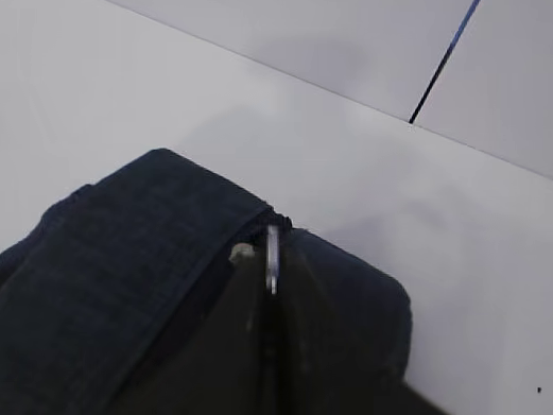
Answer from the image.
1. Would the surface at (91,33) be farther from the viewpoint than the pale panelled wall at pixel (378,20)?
Yes
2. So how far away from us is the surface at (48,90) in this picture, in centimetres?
Roughly 41.9 centimetres
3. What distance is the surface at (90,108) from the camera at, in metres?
Roughly 0.414 metres
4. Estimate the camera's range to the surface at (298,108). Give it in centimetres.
Roughly 43.7 centimetres
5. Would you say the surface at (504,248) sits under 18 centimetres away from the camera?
No
